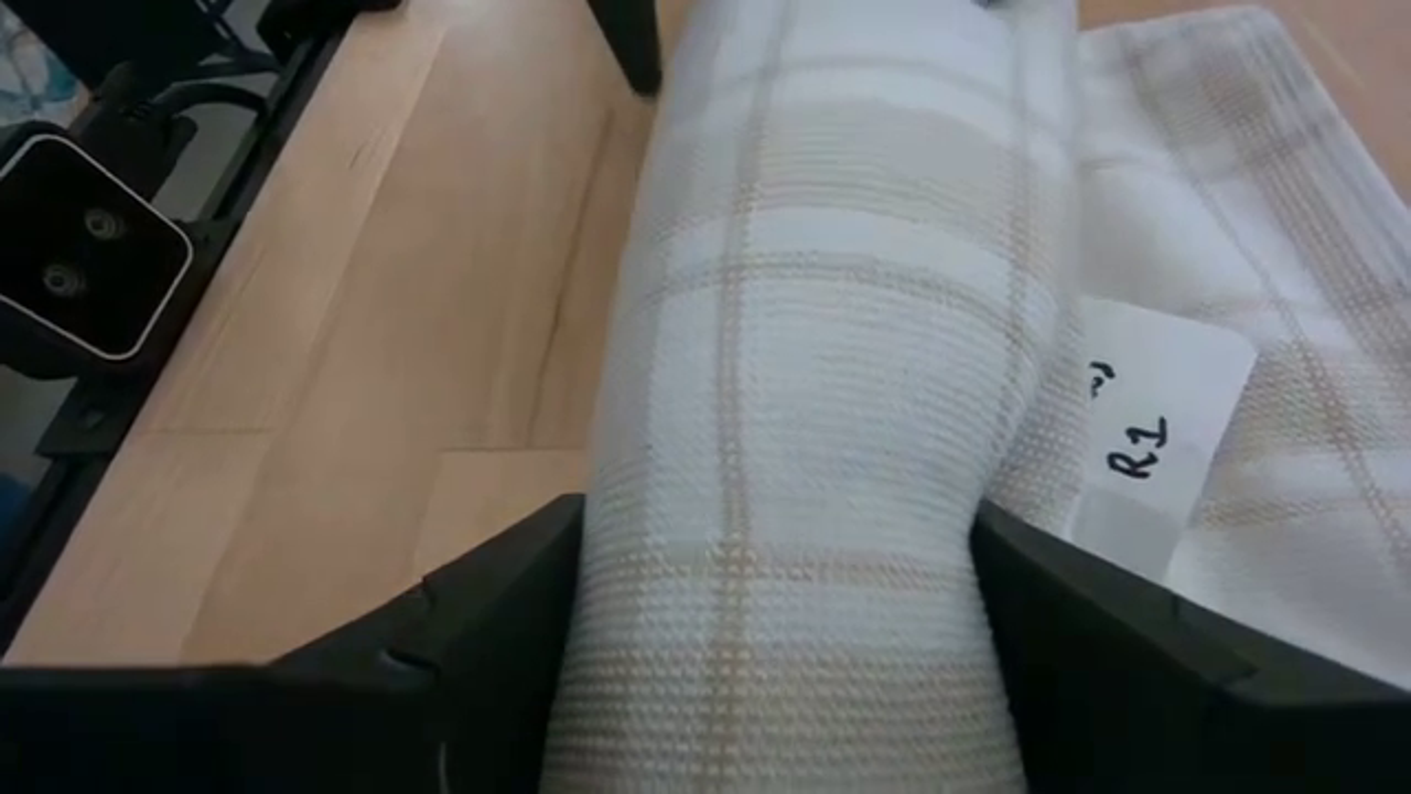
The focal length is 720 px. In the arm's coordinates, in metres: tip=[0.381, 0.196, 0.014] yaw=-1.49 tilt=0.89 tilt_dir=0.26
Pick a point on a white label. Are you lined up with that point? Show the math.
White label: at (1154, 426)
Spot straight below the gripper: (774, 521)
Error right in the image ≈ 0.068 m
Error up in the image ≈ 0.024 m
Image right, in the arm's axes = (cos(yaw), sin(yaw)) = (cos(-1.49), sin(-1.49)) = (0.081, -0.997)
Image up, in the arm's axes = (-sin(yaw), cos(yaw)) = (0.997, 0.081)
Move = error right · image right + error up · image up = 0.068 · (0.081, -0.997) + 0.024 · (0.997, 0.081) = (0.029, -0.066) m
Target = tip + move = (0.381, 0.196) + (0.029, -0.066) = (0.410, 0.130) m
Length of the move = √(0.029² + (-0.066)²) = 0.072 m
Lined up (within 0.02 m)? 0.072 ≥ 0.02, so no
